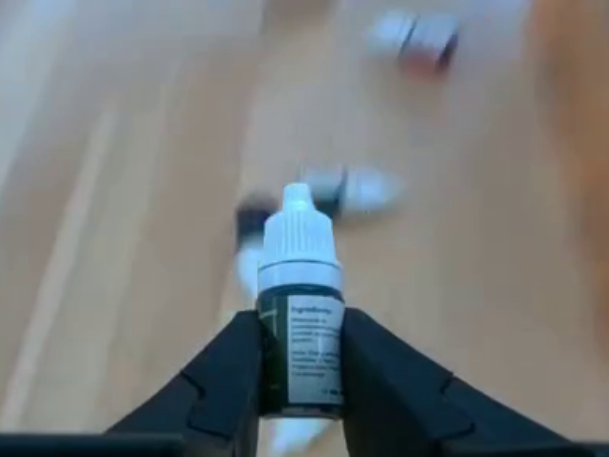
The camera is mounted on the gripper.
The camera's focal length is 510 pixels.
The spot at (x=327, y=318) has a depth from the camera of 9.8 centimetres.
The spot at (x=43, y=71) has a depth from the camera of 32.9 centimetres.
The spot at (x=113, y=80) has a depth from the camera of 31.8 centimetres.
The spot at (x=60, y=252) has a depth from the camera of 25.0 centimetres.
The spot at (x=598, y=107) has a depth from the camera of 24.6 centimetres.
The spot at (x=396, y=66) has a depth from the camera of 30.7 centimetres.
